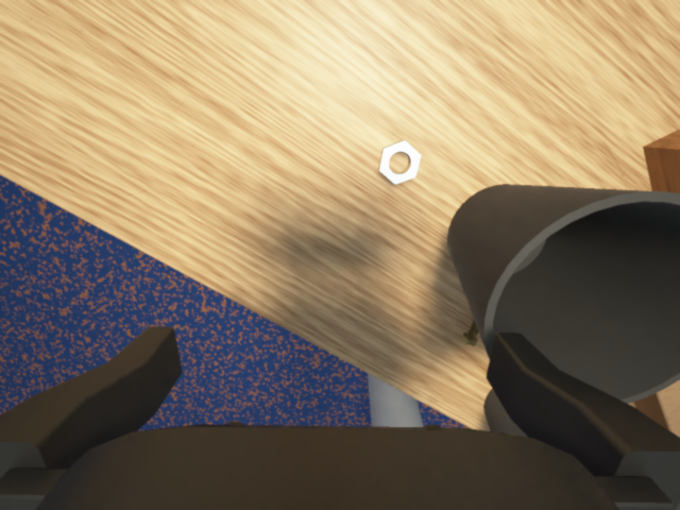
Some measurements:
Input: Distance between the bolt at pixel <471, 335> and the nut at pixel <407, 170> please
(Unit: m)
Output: About 0.116m.
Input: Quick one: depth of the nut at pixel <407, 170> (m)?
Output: About 0.177m.
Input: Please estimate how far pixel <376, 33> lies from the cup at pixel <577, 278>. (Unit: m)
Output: About 0.159m.
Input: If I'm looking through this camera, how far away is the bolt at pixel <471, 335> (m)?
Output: About 0.216m.
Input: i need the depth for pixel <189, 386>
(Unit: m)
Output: About 1.030m.
